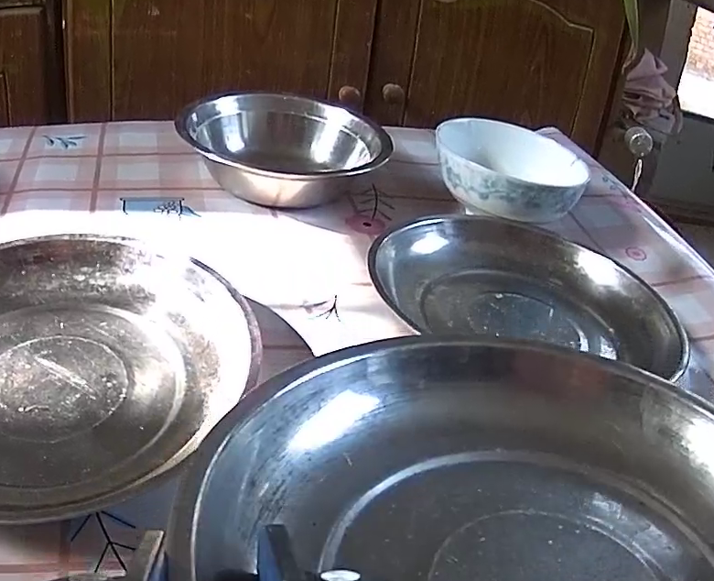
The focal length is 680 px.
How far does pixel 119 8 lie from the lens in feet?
2.401

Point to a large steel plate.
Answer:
[40, 390]

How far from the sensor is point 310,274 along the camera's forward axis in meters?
0.450

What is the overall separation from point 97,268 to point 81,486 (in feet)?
0.517

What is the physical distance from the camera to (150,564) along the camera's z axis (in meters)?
0.116

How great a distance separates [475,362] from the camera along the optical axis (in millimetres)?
232

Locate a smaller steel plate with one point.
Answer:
(526,298)

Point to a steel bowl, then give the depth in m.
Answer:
[283, 147], 0.579 m

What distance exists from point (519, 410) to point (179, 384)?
179 millimetres

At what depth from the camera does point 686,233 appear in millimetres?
1889

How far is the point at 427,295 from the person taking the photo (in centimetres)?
44.9

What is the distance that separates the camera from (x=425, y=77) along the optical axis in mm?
877

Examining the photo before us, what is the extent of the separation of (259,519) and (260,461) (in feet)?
0.054

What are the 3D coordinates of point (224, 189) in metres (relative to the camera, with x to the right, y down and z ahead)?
(-0.102, -0.081, 0.531)

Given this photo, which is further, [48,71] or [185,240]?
[48,71]

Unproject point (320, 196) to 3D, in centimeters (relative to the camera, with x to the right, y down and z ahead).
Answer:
(-2.6, -7.1, 51.2)

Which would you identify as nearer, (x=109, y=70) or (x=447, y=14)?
(x=109, y=70)

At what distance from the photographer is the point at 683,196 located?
1.968 meters

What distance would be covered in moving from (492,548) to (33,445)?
21.5 cm

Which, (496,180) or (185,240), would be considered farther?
(496,180)

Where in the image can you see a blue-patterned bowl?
(513,169)
